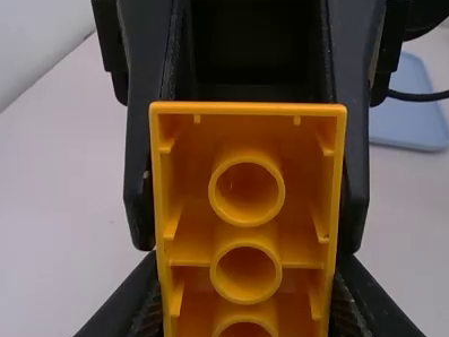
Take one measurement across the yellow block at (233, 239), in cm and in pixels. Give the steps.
Real span ≈ 3.1 cm
Edge pixels: (156, 239), (336, 239)
Span in the image = 336 − 156 = 180 px
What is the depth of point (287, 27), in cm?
13.9
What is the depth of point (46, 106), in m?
0.572
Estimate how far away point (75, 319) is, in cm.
33.2
